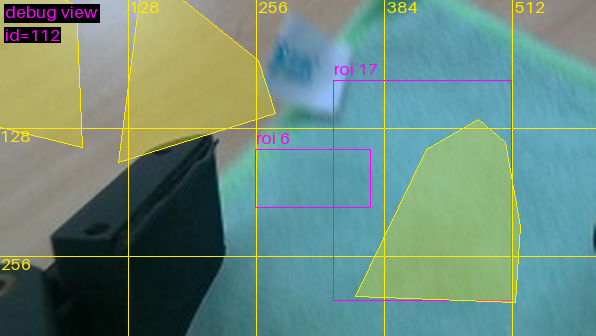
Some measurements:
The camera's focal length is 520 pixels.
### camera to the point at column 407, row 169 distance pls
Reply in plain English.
About 14.8cm from the camera.

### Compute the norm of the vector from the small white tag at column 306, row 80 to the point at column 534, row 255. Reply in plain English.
I'd say 8.6cm.

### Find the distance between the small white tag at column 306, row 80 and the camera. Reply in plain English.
Depth: 16.7cm.

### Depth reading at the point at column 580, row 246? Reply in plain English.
Estimated at 13.1cm.

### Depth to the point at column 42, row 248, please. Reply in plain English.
14.6cm from the camera.

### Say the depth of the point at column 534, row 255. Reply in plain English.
The camera is 13.1cm from the point at column 534, row 255.

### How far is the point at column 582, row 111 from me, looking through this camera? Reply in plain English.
Around 15.2cm.

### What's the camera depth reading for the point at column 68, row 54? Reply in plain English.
The depth is 18.0cm.

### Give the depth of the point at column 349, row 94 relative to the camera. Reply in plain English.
The depth is 16.3cm.

